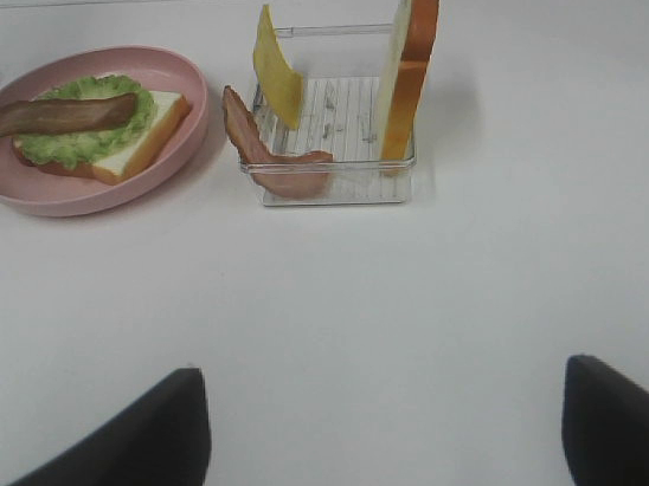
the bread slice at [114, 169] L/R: left
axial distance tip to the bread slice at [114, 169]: 0.373m
